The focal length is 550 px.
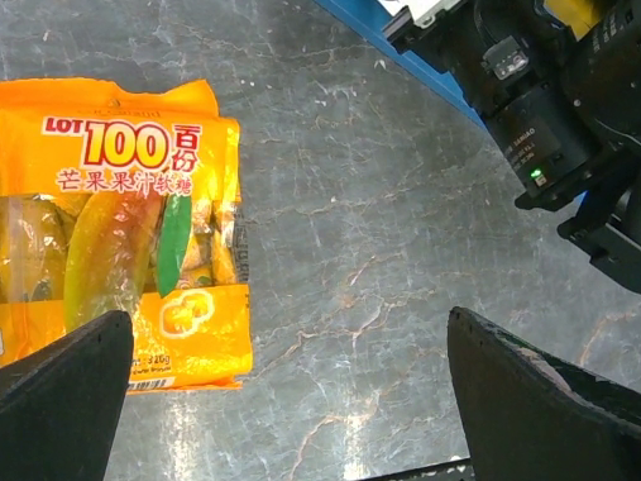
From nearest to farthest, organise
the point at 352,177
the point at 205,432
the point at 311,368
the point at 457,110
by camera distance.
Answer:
the point at 205,432 → the point at 311,368 → the point at 352,177 → the point at 457,110

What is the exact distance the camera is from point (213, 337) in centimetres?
29.7

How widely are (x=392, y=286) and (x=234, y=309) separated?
0.565 ft

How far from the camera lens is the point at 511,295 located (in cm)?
51.6

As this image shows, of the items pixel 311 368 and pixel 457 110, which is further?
pixel 457 110

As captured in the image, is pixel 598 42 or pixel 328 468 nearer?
pixel 598 42

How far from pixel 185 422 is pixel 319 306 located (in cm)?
12.4

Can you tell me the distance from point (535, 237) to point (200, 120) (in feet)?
1.214

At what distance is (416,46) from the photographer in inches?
11.99

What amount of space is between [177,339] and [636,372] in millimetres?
544

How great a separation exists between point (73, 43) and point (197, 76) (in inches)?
3.14

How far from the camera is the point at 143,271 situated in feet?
0.895

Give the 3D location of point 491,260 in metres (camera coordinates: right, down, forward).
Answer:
(0.155, 0.018, 0.505)

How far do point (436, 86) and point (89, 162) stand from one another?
31.9 cm

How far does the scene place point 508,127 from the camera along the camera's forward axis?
288 millimetres

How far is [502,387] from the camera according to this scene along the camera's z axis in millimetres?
109

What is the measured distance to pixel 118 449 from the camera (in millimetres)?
321

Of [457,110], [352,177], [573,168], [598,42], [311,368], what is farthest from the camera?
[457,110]

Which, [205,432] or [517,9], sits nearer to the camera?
[517,9]

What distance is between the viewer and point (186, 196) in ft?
0.964

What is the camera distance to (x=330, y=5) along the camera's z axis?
0.427 meters

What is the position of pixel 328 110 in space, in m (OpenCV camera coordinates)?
(0.005, -0.100, 0.425)

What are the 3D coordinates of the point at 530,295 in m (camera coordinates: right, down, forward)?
(0.199, 0.053, 0.529)
